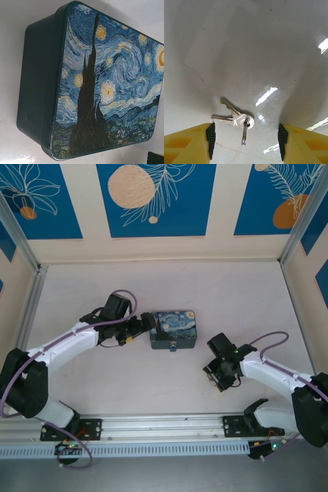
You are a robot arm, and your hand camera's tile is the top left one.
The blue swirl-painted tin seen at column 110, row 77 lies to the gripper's right.
